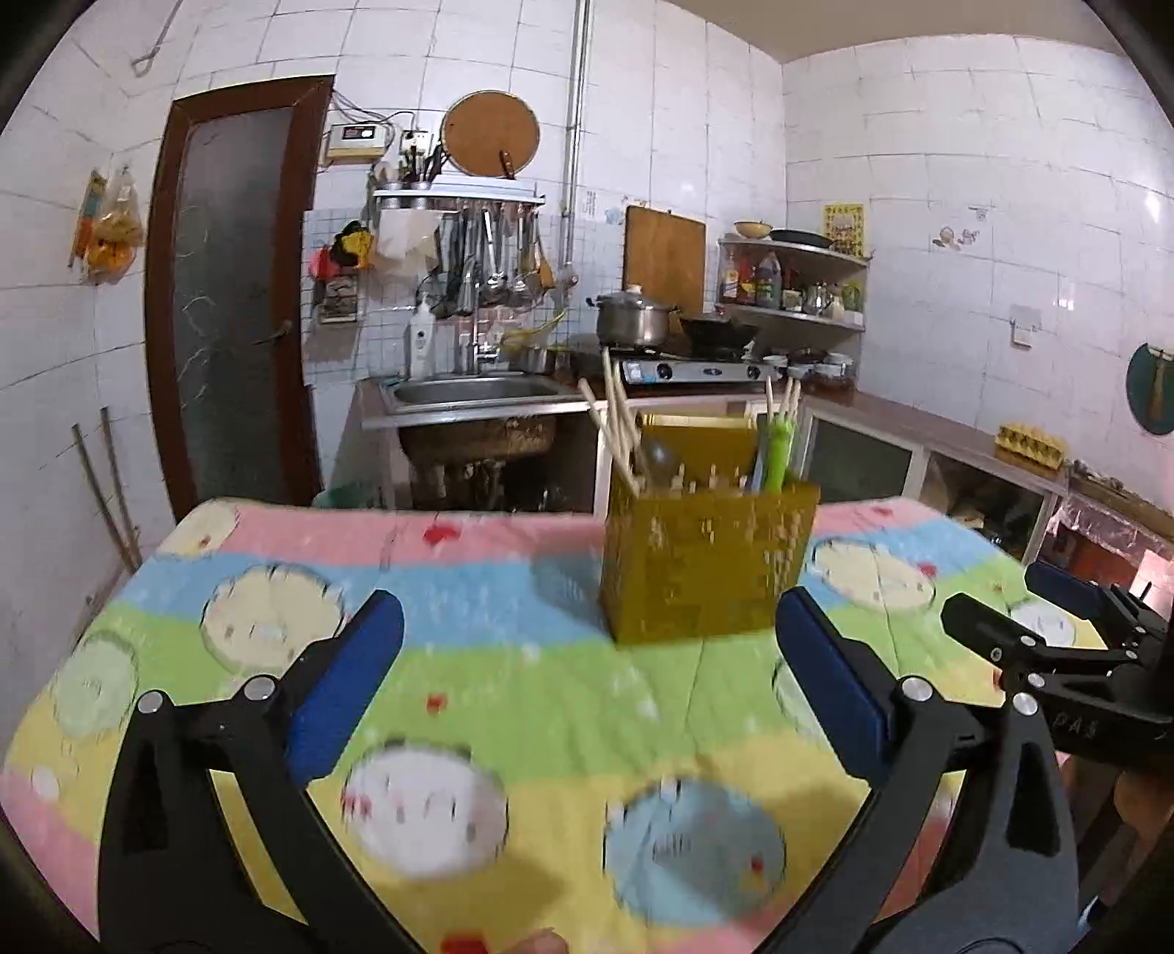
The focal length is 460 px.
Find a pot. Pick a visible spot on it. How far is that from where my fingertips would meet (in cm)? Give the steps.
Where the fingertips would meet: at (586, 585), depth ≈ 13.1 cm
Pot: at (629, 319), depth ≈ 138.4 cm
Ahead = object depth - fingertip depth = 138.4 - 13.1 = 125.3 cm
Right of the fingertips ≈ 13.6 cm
Down from the fingertips ≈ -50.2 cm
Distance = √(ahead² + right² + down²) = √(125.3² + 13.6² + (-50.2)²) = 135.7 cm
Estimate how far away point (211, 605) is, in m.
0.283
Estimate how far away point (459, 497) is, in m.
1.540
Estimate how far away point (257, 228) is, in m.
1.036
